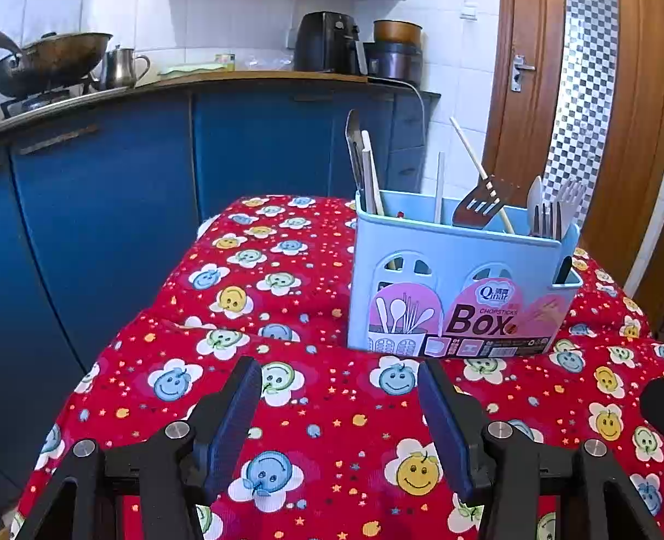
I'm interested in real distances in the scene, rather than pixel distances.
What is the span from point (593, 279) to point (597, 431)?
0.27 meters

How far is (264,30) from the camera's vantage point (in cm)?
112.3

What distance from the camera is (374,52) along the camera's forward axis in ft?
4.13

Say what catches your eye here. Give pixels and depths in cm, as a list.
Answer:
- red smiley-print tablecloth [328,449]: 17.9 cm
- light blue utensil box [460,284]: 21.6 cm
- slotted spatula [485,202]: 18.6 cm
- wooden door [581,65]: 94.3 cm

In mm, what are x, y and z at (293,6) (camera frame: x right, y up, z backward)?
(-181, 1163, -1159)

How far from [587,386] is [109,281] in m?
0.76

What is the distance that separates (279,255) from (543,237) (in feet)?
0.87

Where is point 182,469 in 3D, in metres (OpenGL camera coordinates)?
(-0.035, -0.046, -0.063)

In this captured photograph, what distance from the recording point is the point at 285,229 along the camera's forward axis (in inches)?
16.98

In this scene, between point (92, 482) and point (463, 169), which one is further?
point (463, 169)

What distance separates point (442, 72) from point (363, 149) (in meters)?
1.49

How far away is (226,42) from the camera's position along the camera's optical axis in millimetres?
1026

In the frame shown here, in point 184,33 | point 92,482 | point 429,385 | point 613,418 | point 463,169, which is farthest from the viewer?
point 463,169

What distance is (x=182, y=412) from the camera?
7.57 inches

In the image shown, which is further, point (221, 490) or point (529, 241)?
point (529, 241)

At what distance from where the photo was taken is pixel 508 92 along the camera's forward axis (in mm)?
1206

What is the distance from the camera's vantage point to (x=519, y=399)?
206 mm

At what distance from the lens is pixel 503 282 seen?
211 mm
